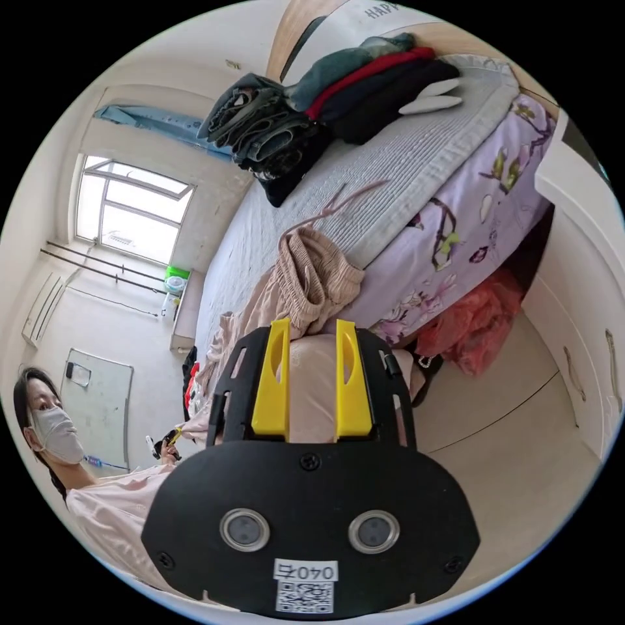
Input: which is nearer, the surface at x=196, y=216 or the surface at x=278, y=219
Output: The surface at x=278, y=219.
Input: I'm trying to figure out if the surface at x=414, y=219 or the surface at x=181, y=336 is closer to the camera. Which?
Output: The surface at x=414, y=219.
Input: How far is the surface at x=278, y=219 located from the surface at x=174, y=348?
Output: Approx. 195.2 cm.
